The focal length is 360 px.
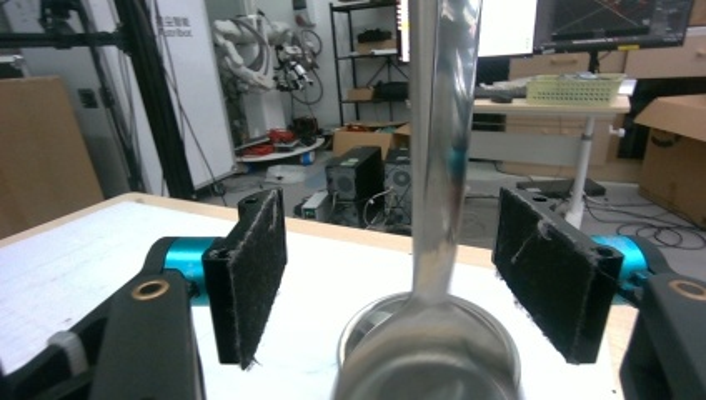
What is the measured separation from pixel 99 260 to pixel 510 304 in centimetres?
52.5

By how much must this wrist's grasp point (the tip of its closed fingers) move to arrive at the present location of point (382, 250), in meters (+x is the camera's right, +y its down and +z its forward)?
(0.028, 0.058, 0.344)

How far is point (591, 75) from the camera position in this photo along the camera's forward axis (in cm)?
126.8

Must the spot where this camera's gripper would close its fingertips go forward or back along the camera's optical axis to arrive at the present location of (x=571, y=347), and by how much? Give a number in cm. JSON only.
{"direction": "back", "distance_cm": 3.9}

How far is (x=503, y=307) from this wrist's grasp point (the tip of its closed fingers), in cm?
28.3

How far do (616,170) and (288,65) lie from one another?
8.552ft

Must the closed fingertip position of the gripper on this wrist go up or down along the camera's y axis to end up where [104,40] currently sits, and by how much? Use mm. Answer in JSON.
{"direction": "up", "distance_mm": 556}

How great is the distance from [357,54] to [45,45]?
244.5 centimetres

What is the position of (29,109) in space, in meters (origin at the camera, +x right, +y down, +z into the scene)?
(-1.411, -0.394, 1.568)

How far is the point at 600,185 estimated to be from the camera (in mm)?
2065

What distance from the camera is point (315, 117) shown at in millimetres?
3658

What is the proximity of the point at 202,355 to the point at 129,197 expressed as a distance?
584mm

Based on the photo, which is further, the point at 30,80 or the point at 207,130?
the point at 207,130

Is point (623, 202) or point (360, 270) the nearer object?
point (360, 270)

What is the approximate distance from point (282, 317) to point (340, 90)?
10.829 ft

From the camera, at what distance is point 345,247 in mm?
473

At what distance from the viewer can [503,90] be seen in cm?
157.3

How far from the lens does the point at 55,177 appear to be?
1.674m

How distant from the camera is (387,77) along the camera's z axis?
3355 millimetres

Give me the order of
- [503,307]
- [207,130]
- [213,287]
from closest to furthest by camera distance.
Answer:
[213,287]
[503,307]
[207,130]

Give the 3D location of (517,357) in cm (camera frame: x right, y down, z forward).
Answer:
(12.8, 12.3, 28.1)

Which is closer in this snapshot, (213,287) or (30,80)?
(213,287)

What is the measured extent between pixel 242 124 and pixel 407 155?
185.8 centimetres

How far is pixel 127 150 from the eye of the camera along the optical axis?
4.315ft

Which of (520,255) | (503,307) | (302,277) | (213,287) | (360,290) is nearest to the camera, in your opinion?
(213,287)

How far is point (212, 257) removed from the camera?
0.227 feet

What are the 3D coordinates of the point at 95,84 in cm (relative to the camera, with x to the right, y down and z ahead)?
(-143.5, -64.3, 200.4)
